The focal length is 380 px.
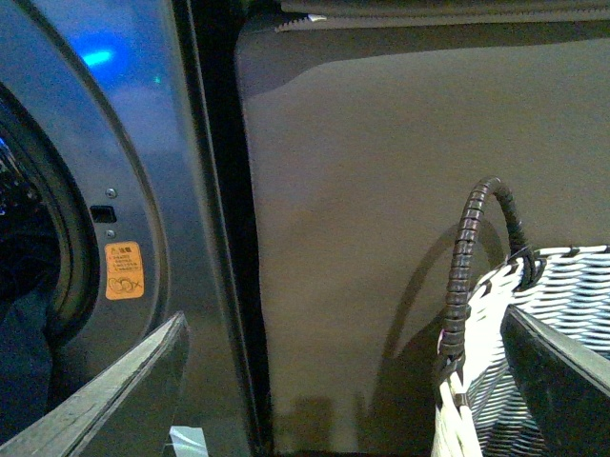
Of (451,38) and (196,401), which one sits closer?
(451,38)

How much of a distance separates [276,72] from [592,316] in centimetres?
36.8

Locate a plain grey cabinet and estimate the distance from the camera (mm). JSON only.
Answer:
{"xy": [381, 239], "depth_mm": 330}

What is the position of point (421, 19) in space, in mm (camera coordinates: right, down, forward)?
(77, -141, 249)

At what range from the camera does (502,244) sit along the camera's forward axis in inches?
12.99

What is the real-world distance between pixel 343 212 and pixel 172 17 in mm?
185

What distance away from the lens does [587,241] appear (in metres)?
0.32

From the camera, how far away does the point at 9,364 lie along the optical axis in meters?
0.37

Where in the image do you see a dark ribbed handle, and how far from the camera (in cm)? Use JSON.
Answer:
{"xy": [467, 258], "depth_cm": 20.5}

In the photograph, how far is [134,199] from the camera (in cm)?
30.6

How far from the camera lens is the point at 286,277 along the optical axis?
35.7cm

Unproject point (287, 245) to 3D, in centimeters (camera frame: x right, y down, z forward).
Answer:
(-1.6, 1.1, 33.8)

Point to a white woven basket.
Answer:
[493,388]

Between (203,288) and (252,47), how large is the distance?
0.21m

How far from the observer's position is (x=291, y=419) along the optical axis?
457mm

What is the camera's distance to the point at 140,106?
265 millimetres

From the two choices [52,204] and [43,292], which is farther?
[43,292]

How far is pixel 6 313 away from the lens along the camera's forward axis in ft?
1.20

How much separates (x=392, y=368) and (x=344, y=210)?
0.20 meters

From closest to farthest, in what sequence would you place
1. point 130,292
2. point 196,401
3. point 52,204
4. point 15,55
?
point 15,55, point 52,204, point 130,292, point 196,401
